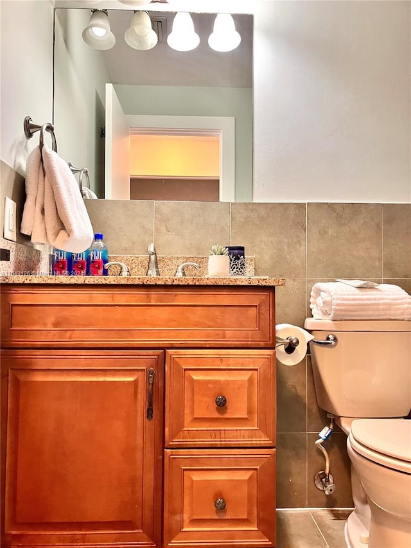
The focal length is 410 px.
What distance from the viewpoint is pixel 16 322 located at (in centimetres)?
110

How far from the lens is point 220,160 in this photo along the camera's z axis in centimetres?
173

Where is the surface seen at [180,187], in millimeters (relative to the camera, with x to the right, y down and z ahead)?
(-106, -361, 1701)

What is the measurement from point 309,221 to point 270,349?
2.45ft

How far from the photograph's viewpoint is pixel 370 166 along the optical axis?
1.75 metres

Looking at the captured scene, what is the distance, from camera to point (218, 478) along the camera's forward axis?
1.10m

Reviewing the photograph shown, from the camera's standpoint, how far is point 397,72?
177 centimetres

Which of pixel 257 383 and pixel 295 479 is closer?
pixel 257 383

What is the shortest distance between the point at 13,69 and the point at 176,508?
55.9 inches

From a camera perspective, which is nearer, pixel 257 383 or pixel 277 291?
pixel 257 383

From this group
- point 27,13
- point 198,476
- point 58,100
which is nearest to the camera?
point 198,476

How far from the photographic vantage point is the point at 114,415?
1103 millimetres

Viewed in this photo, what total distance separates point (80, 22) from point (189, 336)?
145cm

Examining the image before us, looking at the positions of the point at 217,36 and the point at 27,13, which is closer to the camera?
the point at 27,13

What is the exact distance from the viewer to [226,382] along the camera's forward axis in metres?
1.11

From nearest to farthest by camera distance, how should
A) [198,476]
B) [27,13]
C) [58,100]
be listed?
[198,476]
[27,13]
[58,100]

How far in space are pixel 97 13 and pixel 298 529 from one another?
2.19 metres

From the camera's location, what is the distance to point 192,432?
1.11 metres

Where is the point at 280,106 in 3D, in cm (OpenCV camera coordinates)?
(33, -72, 175)

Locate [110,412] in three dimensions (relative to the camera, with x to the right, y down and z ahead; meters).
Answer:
(-0.26, 0.38, 1.10)

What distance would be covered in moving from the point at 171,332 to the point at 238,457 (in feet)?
1.26

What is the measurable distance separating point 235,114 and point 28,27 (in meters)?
0.84

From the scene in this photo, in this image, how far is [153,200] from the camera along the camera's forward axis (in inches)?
66.7
